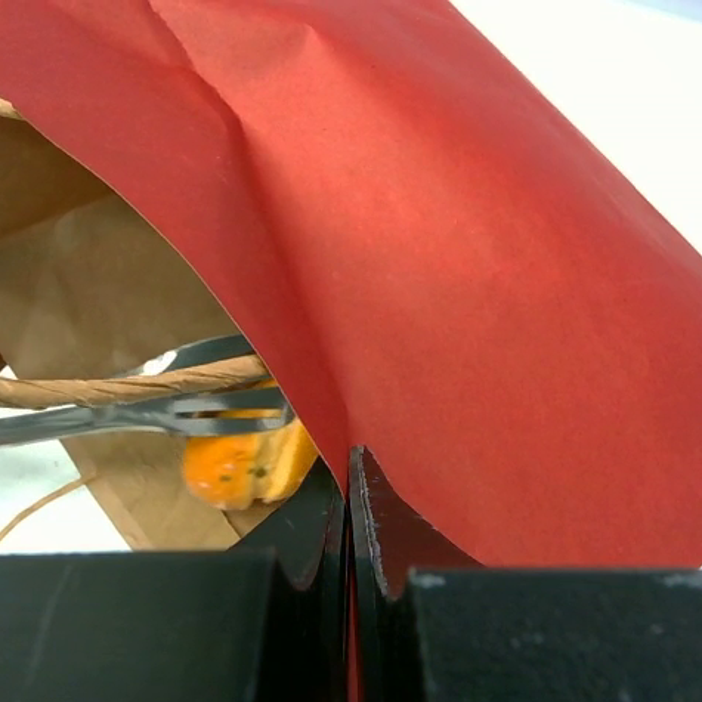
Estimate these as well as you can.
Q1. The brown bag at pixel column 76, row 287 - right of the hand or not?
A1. no

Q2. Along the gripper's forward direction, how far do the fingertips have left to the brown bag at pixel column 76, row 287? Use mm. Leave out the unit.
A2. 151

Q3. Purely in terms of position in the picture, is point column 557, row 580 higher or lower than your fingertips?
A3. lower

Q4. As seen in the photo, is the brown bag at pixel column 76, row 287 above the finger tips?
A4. yes

